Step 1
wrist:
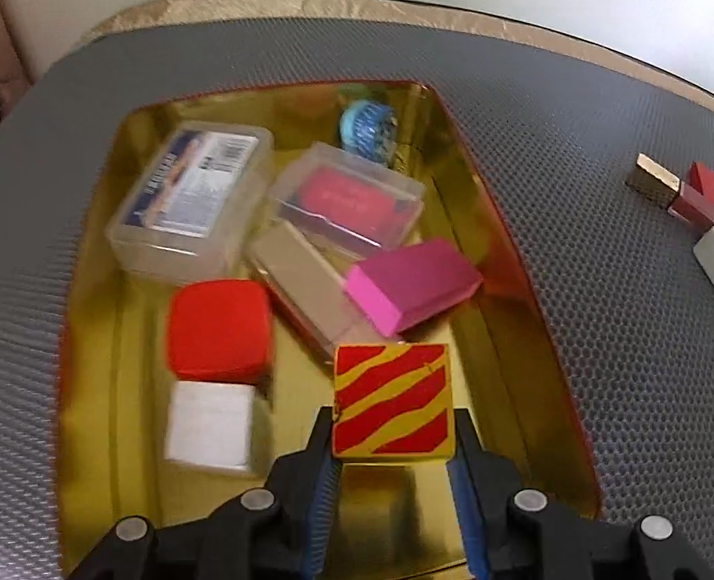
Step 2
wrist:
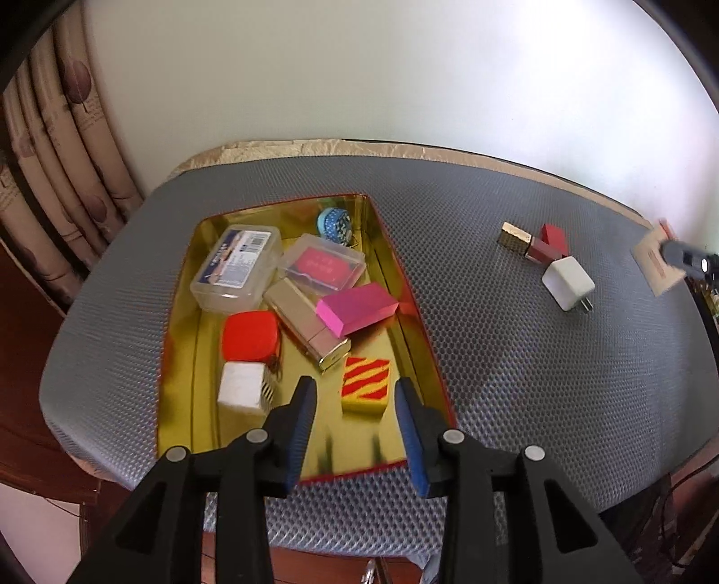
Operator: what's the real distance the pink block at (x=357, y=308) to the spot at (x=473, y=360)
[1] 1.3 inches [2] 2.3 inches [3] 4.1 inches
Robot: [3]
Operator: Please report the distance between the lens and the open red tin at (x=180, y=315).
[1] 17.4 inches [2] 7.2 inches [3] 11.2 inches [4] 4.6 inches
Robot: [2]
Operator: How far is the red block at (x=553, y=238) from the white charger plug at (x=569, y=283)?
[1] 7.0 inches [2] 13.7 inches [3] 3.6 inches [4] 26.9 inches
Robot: [3]
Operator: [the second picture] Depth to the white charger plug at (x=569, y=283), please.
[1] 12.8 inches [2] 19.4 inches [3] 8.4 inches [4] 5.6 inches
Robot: [3]
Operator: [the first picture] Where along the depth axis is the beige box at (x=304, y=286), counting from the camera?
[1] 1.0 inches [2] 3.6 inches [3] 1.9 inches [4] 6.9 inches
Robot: [4]
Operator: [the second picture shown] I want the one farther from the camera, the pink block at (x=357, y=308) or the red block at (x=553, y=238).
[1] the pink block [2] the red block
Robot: [2]
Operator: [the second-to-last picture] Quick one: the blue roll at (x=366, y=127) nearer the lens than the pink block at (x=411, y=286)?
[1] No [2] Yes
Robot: [1]
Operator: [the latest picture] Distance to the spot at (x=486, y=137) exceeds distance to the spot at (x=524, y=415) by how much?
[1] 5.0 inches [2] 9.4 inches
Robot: [2]
